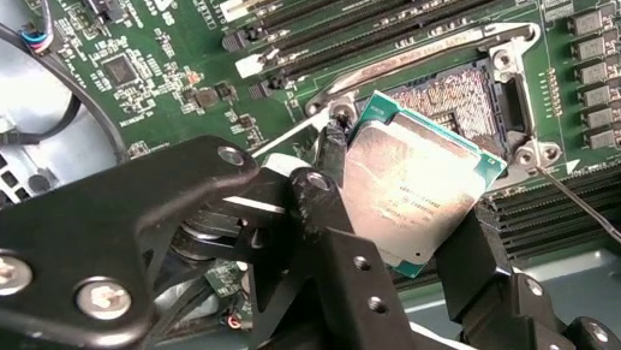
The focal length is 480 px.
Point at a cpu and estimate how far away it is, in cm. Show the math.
Position in the image: (413, 187)
Edges: (345, 157), (460, 220)
Apparent span = √((460 - 345)² + (220 - 157)²) = 131 px
Real span ≈ 4.1 cm
Depth = focal length × real span / apparent span = 480 × 4.1 / 131 = 15.0 cm
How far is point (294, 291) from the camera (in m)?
0.098
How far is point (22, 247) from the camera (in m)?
0.062
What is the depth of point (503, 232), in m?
0.242
